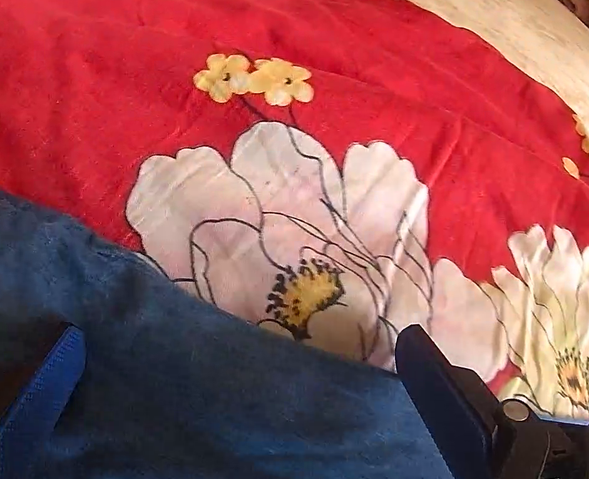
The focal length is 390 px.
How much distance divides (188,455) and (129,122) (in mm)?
125

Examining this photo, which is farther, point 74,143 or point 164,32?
point 164,32

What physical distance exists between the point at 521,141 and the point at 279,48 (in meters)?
0.157

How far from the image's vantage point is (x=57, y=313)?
0.304ft

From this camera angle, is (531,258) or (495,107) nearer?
(531,258)

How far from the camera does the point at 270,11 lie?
0.222m

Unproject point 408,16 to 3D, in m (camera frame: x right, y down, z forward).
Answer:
(0.094, -0.169, 0.252)

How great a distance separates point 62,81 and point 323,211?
0.131 metres

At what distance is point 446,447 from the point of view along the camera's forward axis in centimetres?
7.8

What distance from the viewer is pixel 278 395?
0.320 ft

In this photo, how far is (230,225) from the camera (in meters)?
0.133

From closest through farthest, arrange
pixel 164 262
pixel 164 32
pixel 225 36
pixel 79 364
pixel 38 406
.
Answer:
pixel 38 406 → pixel 79 364 → pixel 164 262 → pixel 164 32 → pixel 225 36

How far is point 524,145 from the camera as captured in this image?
19.8 centimetres

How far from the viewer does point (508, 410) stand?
0.227 feet

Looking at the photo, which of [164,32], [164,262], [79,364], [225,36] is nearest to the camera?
[79,364]

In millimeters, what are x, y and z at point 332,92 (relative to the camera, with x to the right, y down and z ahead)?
(18, -64, 158)

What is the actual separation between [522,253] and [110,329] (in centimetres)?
17.6

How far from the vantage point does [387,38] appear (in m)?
0.230

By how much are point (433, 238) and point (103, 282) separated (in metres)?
0.125

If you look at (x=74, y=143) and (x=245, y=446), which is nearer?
(x=245, y=446)

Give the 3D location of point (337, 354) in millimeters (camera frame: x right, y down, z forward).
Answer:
(14, 36, 117)

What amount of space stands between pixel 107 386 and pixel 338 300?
0.077m

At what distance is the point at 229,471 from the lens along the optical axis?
0.086 meters
